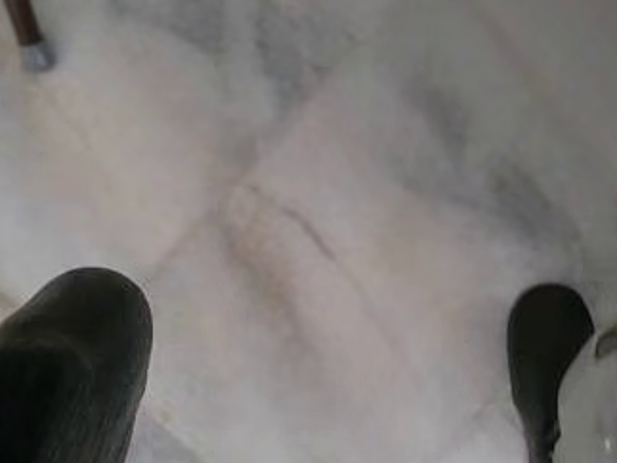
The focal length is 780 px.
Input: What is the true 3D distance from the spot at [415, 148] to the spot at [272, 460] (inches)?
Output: about 10.7 in
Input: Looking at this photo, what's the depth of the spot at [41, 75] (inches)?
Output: about 25.6 in
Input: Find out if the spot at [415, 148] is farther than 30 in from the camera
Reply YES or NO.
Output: NO
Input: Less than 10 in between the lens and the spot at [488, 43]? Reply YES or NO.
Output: NO
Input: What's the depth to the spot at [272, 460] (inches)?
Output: about 24.0 in
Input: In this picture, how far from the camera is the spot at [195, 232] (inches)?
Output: about 24.8 in
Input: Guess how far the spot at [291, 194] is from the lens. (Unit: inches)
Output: about 24.6 in
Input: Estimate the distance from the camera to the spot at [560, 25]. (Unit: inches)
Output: about 24.0 in
